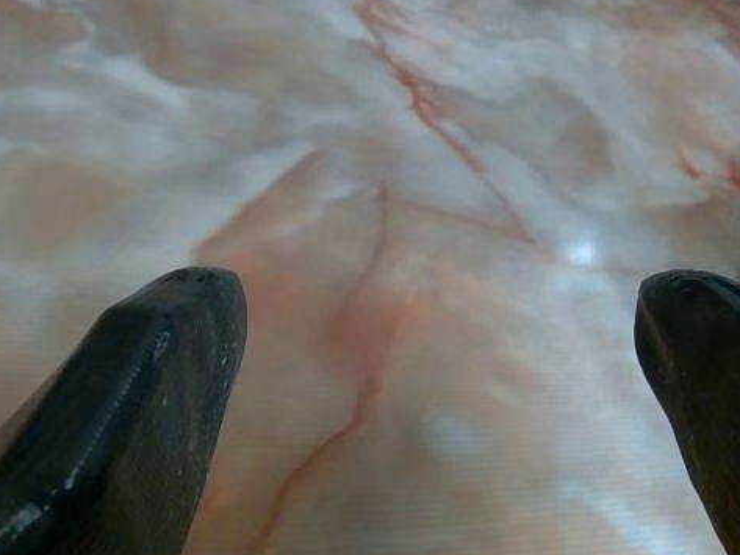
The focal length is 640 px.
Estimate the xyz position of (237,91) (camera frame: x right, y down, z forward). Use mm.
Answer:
(-42, -59, 200)

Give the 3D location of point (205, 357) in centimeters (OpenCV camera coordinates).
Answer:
(-2.1, 1.0, 8.3)

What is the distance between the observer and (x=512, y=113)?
234 millimetres

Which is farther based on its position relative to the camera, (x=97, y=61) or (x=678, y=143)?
(x=678, y=143)

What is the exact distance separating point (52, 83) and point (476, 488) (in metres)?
0.157

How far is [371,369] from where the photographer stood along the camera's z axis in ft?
0.477

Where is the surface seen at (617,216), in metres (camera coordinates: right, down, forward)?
(0.083, -0.020, 0.208)

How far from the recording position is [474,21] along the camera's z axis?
0.911 feet

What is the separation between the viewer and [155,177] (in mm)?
168

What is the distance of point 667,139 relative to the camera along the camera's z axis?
251mm

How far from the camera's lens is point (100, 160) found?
16.6 centimetres

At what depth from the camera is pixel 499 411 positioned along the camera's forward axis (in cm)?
14.7

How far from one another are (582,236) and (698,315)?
11.4 cm

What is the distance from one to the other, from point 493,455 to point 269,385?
0.166 feet

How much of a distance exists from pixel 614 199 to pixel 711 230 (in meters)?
0.037

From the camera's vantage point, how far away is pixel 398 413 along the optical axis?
140 mm

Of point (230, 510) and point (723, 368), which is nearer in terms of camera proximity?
point (723, 368)

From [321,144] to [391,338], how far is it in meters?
0.072

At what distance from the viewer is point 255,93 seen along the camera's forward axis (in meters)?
0.202

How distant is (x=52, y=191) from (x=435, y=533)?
0.387 feet

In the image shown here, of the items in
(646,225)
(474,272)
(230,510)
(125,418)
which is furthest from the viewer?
(646,225)

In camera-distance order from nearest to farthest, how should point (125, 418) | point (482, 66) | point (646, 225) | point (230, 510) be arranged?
1. point (125, 418)
2. point (230, 510)
3. point (646, 225)
4. point (482, 66)

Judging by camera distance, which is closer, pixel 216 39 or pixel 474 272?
pixel 474 272
